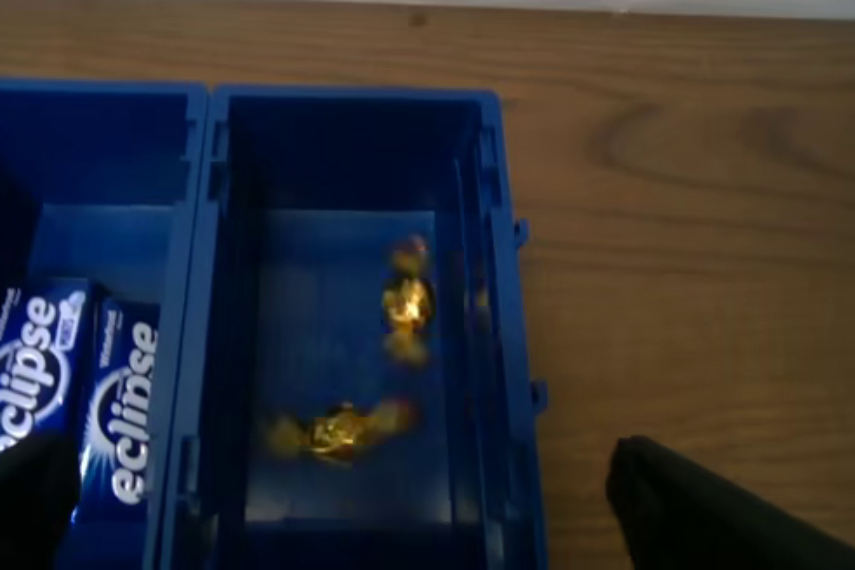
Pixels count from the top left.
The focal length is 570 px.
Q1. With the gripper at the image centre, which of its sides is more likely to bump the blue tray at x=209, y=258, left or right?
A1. left

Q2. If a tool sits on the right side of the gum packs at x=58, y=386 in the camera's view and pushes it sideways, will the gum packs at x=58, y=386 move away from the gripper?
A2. yes

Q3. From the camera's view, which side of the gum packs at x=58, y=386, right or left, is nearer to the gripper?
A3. right

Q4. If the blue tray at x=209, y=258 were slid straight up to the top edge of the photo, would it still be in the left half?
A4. yes

